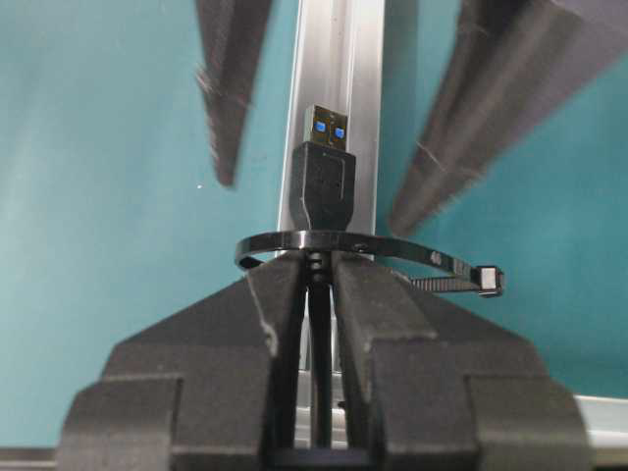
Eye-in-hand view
Q1. What's the straight distance from the spot at (253,229) over to the spot at (156,76), in mm? Just the number.
A1. 72

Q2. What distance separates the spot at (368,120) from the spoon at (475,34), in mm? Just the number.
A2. not in the image

